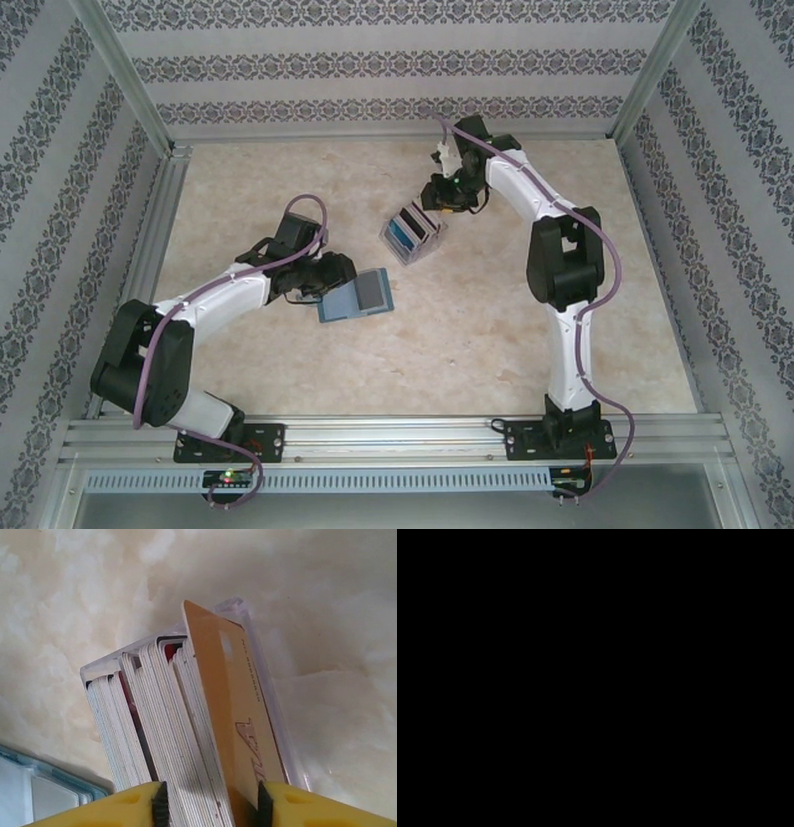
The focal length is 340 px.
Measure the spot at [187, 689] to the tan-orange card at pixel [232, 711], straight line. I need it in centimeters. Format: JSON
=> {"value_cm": 1.5}
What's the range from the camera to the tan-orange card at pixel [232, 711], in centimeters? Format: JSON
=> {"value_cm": 10.1}
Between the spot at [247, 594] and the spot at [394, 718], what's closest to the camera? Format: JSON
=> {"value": "spot at [394, 718]"}
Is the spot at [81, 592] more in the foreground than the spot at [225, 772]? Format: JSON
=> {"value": false}
